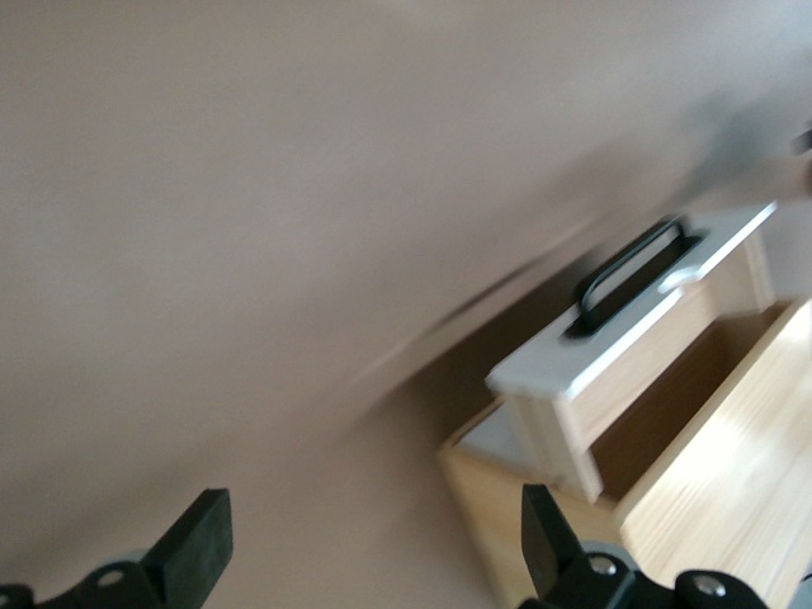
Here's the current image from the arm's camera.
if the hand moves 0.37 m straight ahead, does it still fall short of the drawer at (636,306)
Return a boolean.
False
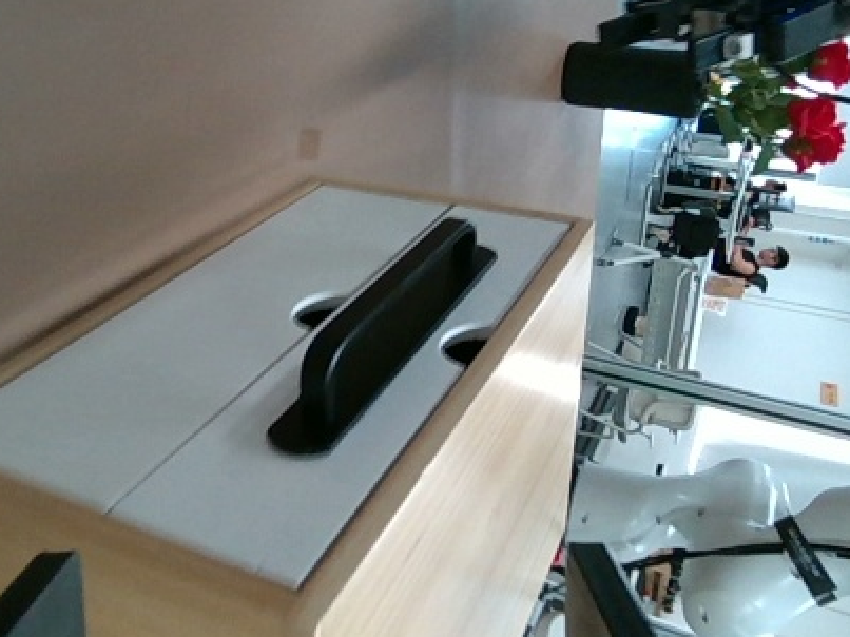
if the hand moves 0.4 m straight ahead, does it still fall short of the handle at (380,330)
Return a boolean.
False
